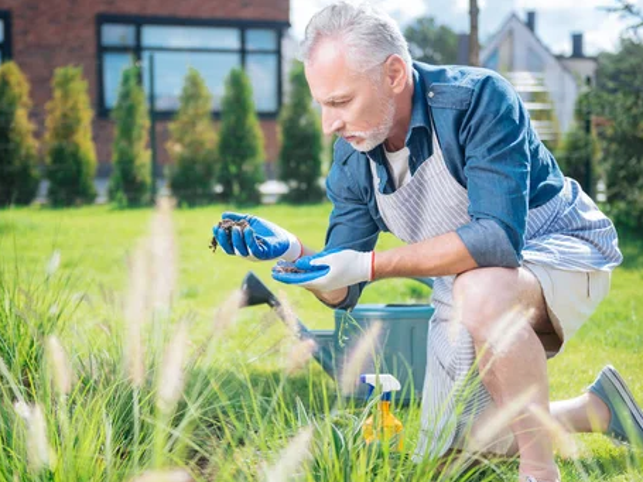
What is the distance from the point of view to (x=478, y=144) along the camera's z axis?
2.45m

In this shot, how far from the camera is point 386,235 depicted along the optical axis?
25.3 feet

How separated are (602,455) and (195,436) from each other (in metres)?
1.32

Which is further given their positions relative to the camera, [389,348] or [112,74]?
[112,74]

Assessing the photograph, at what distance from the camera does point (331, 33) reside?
2408 mm

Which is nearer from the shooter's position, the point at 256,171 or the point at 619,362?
the point at 619,362

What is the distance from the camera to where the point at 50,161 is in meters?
12.0

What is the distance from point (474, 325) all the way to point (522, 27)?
114 feet

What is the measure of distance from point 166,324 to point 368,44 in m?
0.94

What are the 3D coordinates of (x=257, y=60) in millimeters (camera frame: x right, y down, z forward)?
(-1099, -3123, 17765)

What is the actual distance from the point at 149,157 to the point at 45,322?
996 cm

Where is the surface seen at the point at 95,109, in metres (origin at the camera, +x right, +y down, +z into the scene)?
(-3.65, -2.12, 16.55)

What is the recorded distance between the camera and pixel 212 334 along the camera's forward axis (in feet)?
7.06

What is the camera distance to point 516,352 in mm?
2354

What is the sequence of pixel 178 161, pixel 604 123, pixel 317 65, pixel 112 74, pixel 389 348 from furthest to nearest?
pixel 112 74, pixel 178 161, pixel 604 123, pixel 389 348, pixel 317 65

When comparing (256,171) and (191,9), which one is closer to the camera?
(256,171)

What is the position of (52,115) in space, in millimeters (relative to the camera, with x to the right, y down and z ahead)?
(-3203, -1500, 12220)

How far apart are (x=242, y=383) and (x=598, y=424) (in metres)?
1.05

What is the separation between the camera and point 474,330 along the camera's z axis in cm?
240

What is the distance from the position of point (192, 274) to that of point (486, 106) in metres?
4.45

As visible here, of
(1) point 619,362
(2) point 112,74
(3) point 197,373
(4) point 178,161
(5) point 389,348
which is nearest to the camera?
(3) point 197,373

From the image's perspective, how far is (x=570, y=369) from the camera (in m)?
4.22

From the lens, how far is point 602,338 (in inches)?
188
